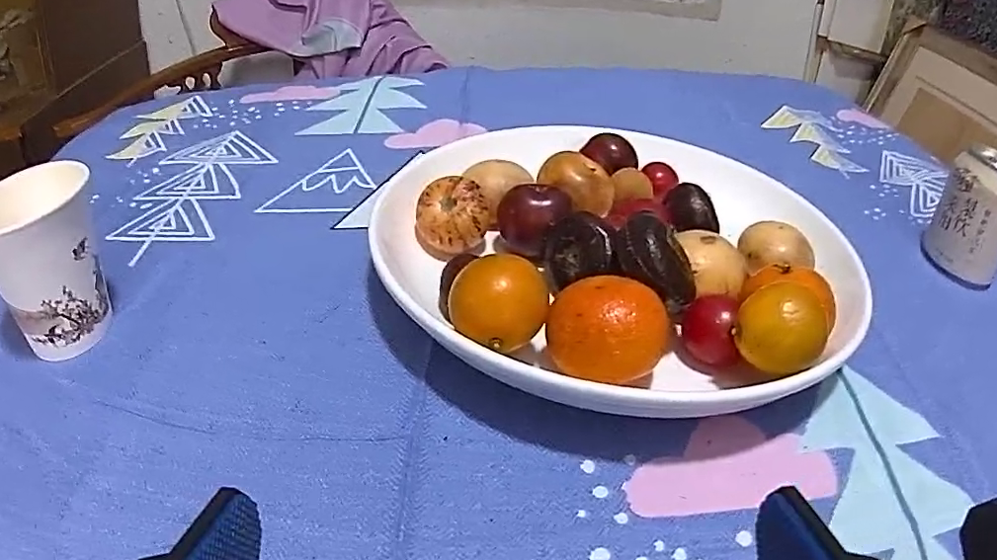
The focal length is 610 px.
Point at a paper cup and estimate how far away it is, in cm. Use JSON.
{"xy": [38, 261], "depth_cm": 21.4}
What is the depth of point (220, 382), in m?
0.248
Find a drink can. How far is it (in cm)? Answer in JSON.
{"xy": [976, 214], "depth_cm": 31.5}
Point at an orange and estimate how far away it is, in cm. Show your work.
Position in the image: (608, 330)
Opposite edges: (548, 319), (672, 340)
Apparent size = sqrt((672 - 548)^2 + (340 - 319)^2) = 126 px
Physical size: about 4.9 cm
Depth = focal length * physical size / apparent size = 610 * 4.9 / 126 = 23.7 cm
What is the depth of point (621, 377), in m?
0.225
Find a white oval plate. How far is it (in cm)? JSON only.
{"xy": [754, 180], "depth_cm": 36.2}
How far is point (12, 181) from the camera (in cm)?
23.2
